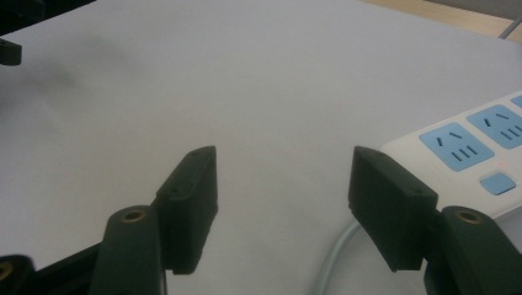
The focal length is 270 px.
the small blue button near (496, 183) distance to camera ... 160 millimetres
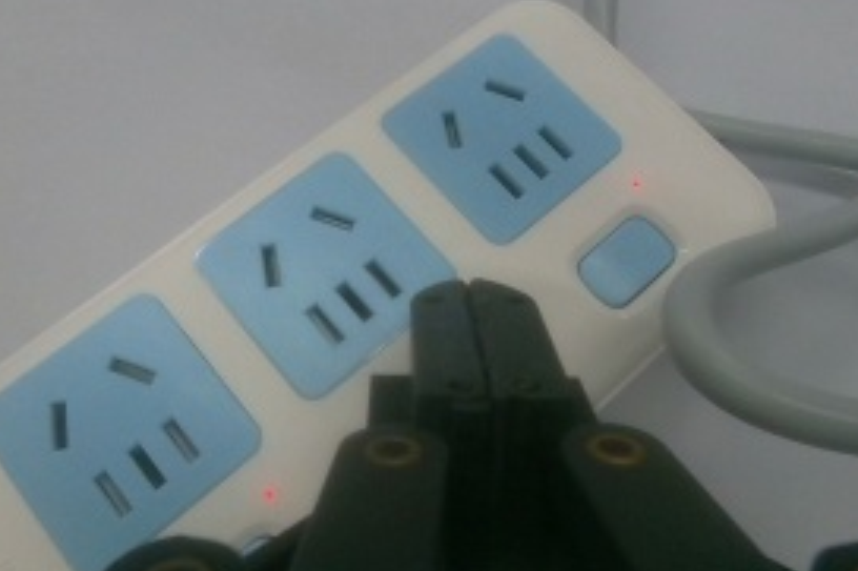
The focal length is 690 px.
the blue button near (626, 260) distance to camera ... 120 millimetres
